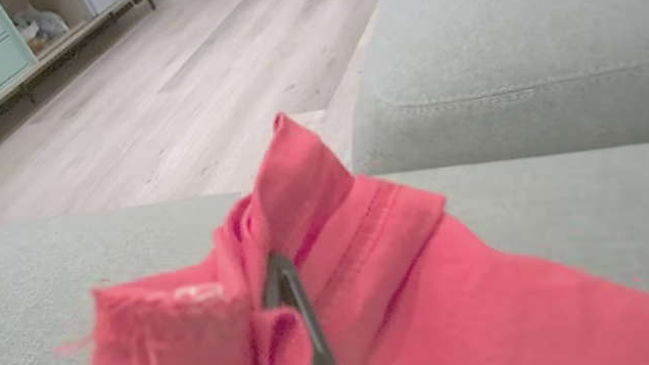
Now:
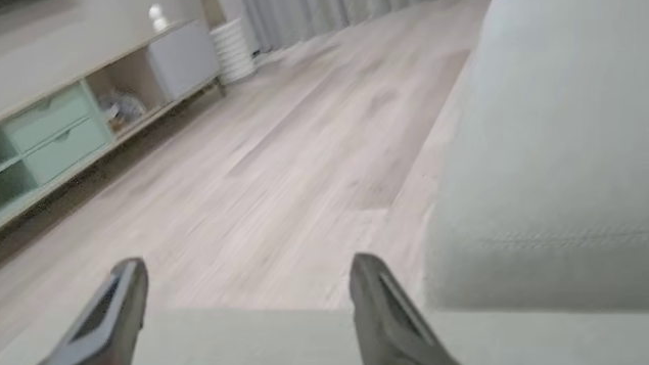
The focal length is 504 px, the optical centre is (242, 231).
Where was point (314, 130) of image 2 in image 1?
[248, 36]
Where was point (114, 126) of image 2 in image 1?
[36, 46]
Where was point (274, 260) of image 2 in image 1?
[212, 170]
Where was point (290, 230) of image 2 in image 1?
[228, 139]
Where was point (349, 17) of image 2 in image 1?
out of view
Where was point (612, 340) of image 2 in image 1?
[522, 175]
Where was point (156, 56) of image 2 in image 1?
out of view
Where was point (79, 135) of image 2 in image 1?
out of view
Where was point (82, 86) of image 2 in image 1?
out of view
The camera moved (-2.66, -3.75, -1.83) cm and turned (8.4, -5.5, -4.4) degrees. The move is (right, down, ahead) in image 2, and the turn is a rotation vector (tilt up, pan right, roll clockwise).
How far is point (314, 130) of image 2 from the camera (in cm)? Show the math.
In image 1: (248, 36)
Lens distortion: small
Without the rotation = (248, 36) rotated by (-8.4, 5.5, 4.4) degrees = (307, 119)
Shift in y = 119 - 130 = -11 px
Pixels from centre = 119 - 231 = -112 px
Depth = (focal length · move down - pixels from centre · move ahead) / shift = (504 · (-3.75) - (-112) · (-1.83)) / (-11) = (-1890 - 204.96) / (-11) = -2094.96 / (-11) = 190.5 cm
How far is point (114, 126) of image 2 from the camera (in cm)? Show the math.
In image 1: (36, 46)
Lens distortion: small
Without the rotation = (36, 46) rotated by (-8.4, 5.5, 4.4) degrees = (109, 118)
Shift in y = 118 - 126 = -8 px, too small to triangulate
Depth ≈ 253.6 cm
